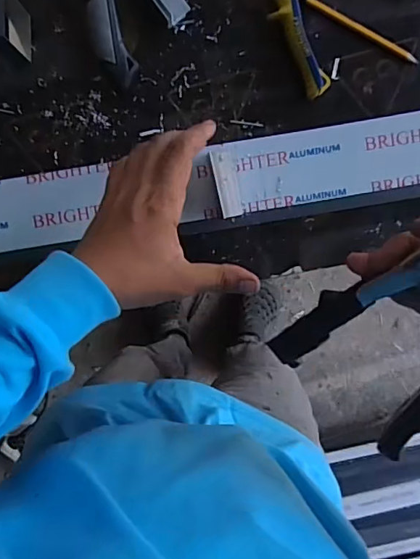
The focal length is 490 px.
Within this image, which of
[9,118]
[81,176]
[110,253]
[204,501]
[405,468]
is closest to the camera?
[204,501]

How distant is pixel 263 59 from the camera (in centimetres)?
49.3

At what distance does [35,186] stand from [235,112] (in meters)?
0.213

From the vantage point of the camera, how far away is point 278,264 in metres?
0.519

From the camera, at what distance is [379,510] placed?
46.80 inches

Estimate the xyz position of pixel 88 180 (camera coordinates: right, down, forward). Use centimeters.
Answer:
(-10.8, -8.8, 42.8)

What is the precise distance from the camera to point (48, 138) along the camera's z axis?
483 mm

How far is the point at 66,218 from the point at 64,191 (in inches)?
0.94

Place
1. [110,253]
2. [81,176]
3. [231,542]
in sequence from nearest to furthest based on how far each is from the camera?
[231,542] → [110,253] → [81,176]

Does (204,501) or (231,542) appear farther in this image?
(204,501)

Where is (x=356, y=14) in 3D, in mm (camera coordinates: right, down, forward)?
(148, -269, 498)

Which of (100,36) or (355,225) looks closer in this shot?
(100,36)

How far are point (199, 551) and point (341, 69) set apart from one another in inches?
17.74

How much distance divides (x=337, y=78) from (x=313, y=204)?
0.502 feet

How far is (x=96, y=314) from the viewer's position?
0.331 m

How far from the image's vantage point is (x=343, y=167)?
440 mm

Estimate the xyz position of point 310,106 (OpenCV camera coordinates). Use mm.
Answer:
(101, -176, 499)

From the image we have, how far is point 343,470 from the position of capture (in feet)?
4.026

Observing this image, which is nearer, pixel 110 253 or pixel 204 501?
pixel 204 501

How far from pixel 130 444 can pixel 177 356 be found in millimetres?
767

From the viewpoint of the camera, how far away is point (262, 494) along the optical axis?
317mm

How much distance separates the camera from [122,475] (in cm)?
31.8

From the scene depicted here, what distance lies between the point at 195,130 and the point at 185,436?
0.226 meters
